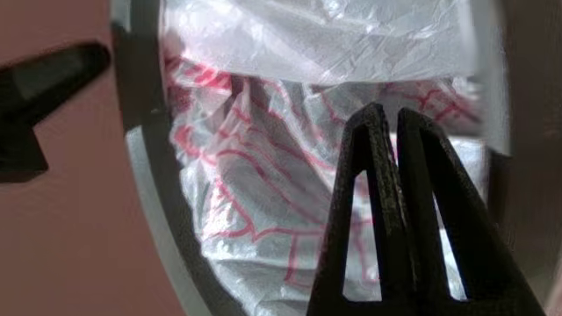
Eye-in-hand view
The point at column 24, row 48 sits 59.3 cm from the camera.
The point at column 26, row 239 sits 64.3 cm from the camera.
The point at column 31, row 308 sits 66.4 cm from the camera.
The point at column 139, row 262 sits 70.9 cm from the camera.
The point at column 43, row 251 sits 65.4 cm from the camera.
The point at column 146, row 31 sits 28.8 cm from the camera.
